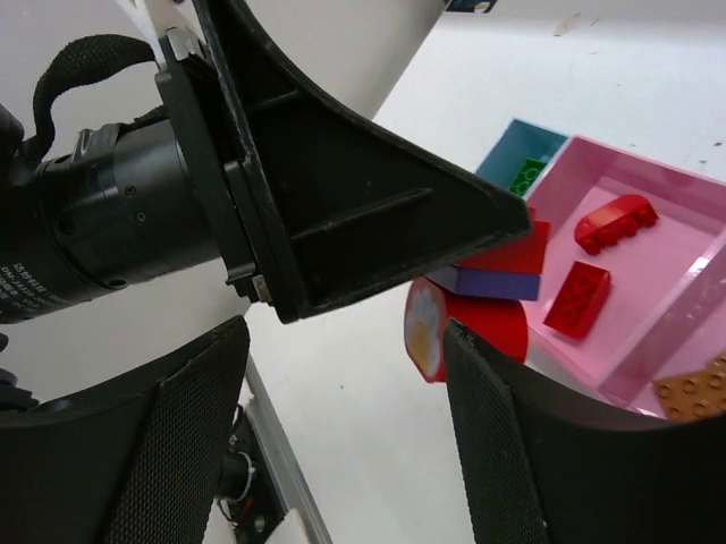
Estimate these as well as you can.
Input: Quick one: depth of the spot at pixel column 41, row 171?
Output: 0.159 metres, roughly.
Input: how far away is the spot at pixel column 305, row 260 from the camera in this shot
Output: It's about 0.138 metres away.
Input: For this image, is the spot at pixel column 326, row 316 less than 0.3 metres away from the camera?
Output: no
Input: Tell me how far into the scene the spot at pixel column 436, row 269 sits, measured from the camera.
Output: Looks like 0.142 metres.
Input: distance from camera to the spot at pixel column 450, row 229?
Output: I'd estimate 0.144 metres.
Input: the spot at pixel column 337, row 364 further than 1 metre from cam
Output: no
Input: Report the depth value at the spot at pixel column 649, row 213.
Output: It's about 0.362 metres away.
